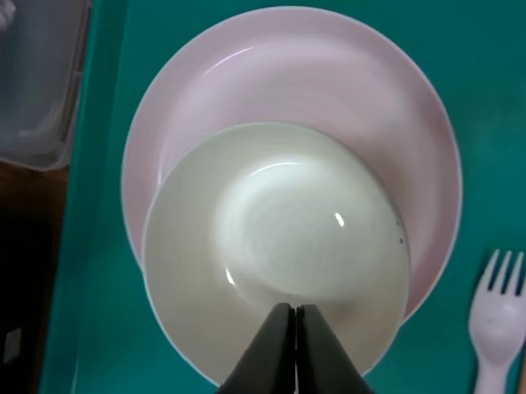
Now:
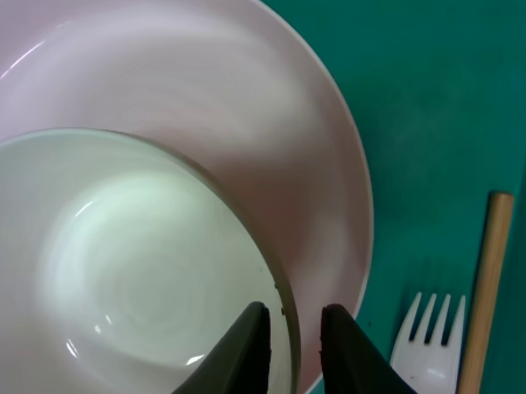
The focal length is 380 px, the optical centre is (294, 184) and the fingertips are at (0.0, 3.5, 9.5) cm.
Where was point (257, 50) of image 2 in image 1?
[374, 68]
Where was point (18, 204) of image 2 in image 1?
[213, 170]
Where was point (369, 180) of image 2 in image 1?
[458, 160]
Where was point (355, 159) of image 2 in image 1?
[447, 145]
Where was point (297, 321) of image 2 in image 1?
[410, 253]
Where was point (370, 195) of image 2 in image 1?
[458, 171]
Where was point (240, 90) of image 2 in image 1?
[360, 96]
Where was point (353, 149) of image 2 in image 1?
[446, 138]
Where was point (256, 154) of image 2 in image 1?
[368, 142]
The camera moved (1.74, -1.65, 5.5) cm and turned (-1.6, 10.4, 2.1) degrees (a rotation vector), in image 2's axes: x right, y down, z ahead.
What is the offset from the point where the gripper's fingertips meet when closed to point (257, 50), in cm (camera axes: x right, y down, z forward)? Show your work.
In image 1: (374, 68)
Lens distortion: small
With the camera's turn undone = (374, 68) rotated by (1.6, -10.4, -2.1) degrees = (300, 57)
Disparity in x = 300 - 257 = 43 px
Pixels from centre = 300 - 294 = 6 px
Depth = (focal length × move right - pixels from centre × move ahead) / disparity = (380 × 1.74 - 6 × 5.5) / 43 = (661.2 - 33) / 43 = 628.2 / 43 = 14.6 cm
Right of the camera = (x - centre x) × depth / focal length = (257 - 294) × 14.6 / 380 = -1.4 cm
Down from the camera = (y - centre y) × depth / focal length = (50 - 184) × 14.6 / 380 = -5.1 cm
From the fingertips = (right, down, depth) - fingertips = (-1.4, -5.1, 14.6) - (0.0, 3.5, 9.5) = (-1.4, -8.6, 5.1) cm
Is that point where the fingertips would close? no
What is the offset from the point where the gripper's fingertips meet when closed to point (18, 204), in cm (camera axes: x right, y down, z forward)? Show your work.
In image 1: (213, 170)
Lens distortion: small
With the camera's turn undone = (213, 170) rotated by (1.6, -10.4, -2.1) degrees = (136, 163)
Disparity in x = 136 - 18 = 118 px
Pixels from centre = 136 - 294 = -158 px
Depth = (focal length × move right - pixels from centre × move ahead) / disparity = (380 × 1.74 - (-158) × 5.5) / 118 = (661.2 - (-869)) / 118 = 1530.2 / 118 = 13.0 cm
Right of the camera ≈ -9.6 cm
Down from the camera ≈ 0.7 cm
From the fingertips = (right, down, depth) - fingertips = (-9.6, 0.7, 13.0) - (0.0, 3.5, 9.5) = (-9.6, -2.8, 3.5) cm
Is that point where the fingertips would close? no
